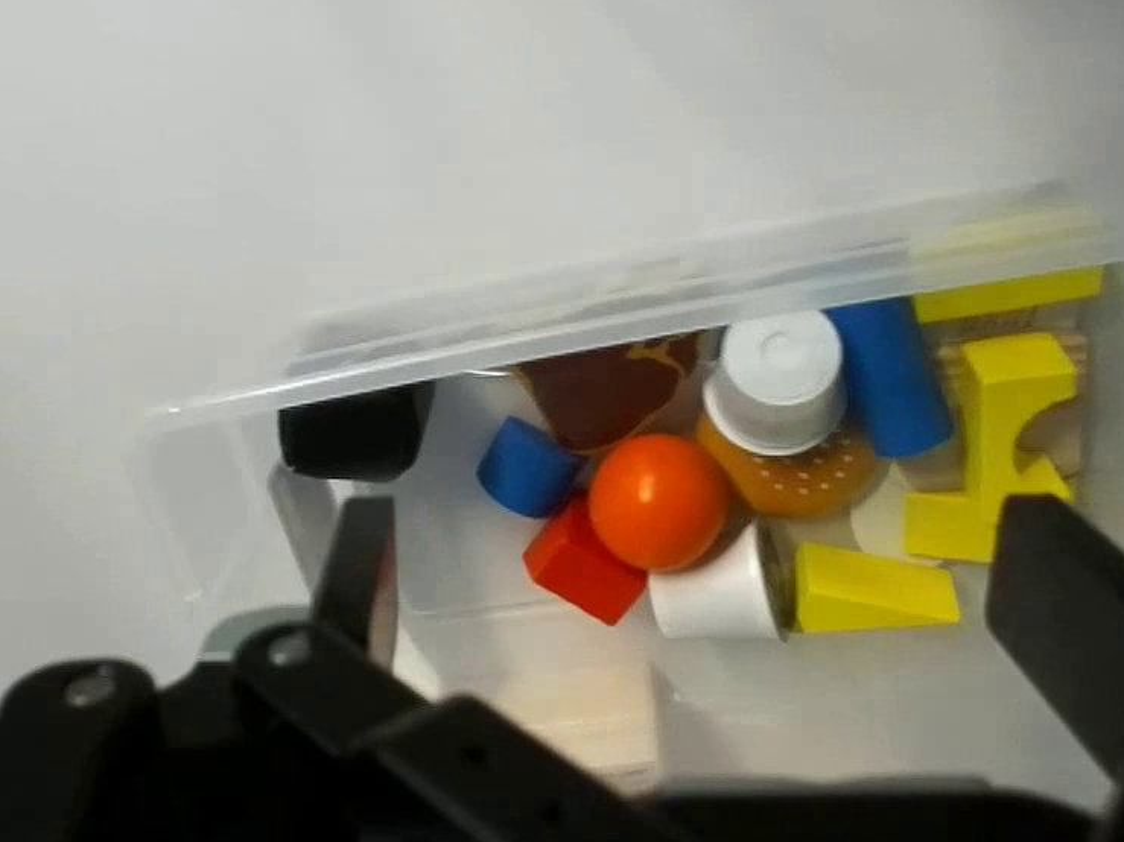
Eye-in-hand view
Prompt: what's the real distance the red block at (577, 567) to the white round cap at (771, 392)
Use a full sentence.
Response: The red block at (577, 567) and the white round cap at (771, 392) are 111 millimetres apart.

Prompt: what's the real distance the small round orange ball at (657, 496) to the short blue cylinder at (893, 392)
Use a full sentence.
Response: The small round orange ball at (657, 496) and the short blue cylinder at (893, 392) are 90 millimetres apart.

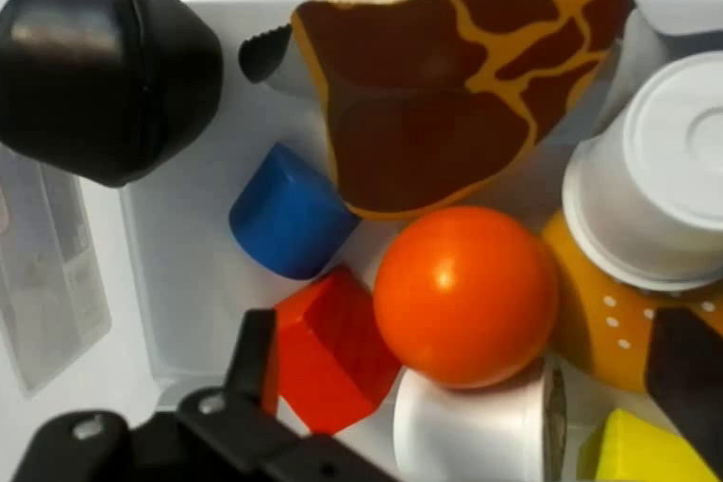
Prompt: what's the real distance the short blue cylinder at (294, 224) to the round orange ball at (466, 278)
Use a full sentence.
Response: The short blue cylinder at (294, 224) and the round orange ball at (466, 278) are 57 millimetres apart.

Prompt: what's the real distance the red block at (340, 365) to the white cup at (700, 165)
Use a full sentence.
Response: The red block at (340, 365) and the white cup at (700, 165) are 111 millimetres apart.

